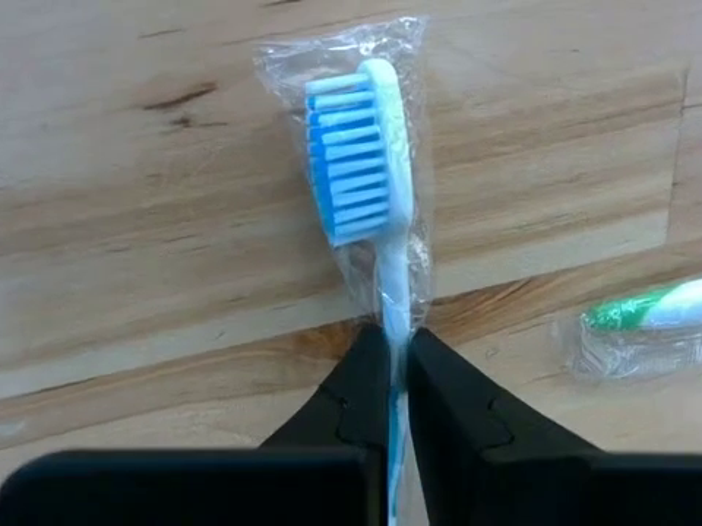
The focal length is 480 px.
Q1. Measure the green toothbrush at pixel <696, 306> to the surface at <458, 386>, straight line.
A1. 6.0 cm.

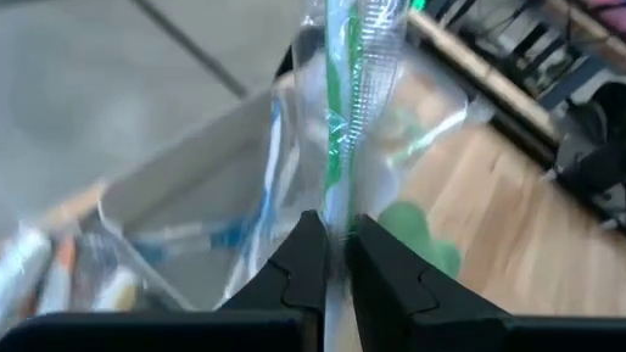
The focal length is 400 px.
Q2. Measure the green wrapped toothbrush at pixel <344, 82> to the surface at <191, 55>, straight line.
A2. 177.3 cm.

